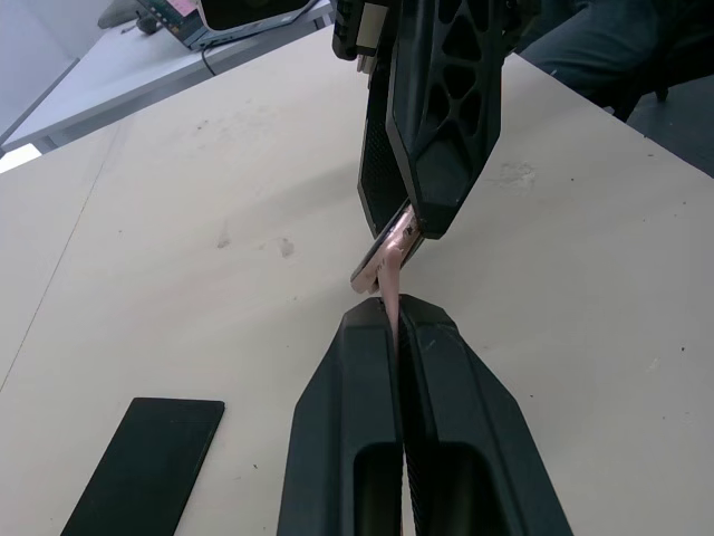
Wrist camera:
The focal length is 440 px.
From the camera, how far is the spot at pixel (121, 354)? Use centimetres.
25.3 centimetres.
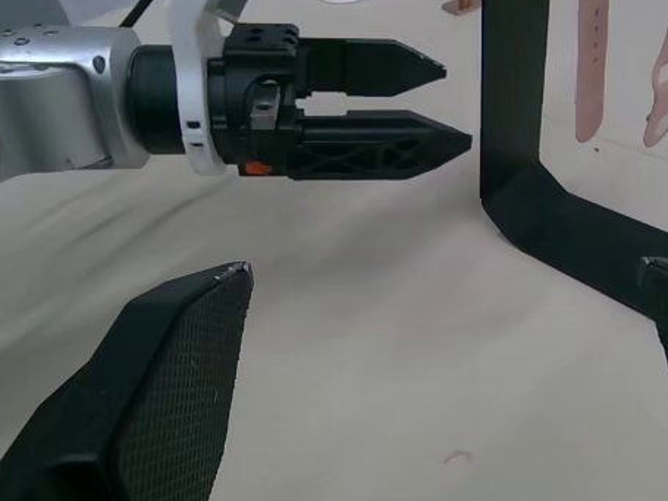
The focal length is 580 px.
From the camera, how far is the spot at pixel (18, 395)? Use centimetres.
29.2 centimetres.
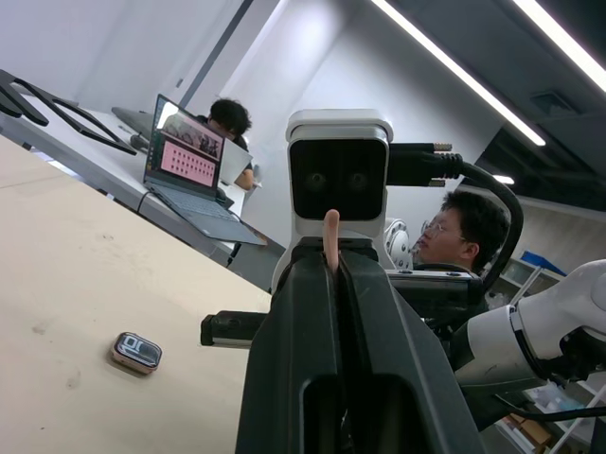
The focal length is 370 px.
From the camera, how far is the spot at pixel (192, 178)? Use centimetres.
102.1 centimetres.
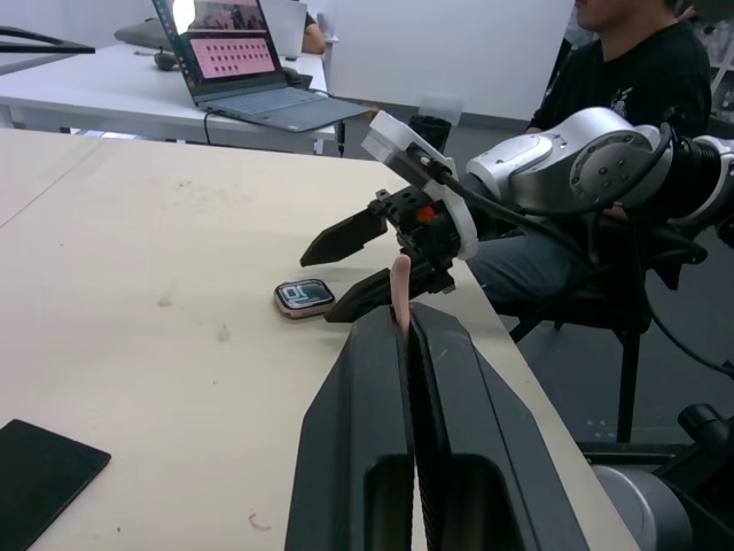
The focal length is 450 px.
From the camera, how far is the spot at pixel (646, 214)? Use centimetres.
33.3 centimetres.
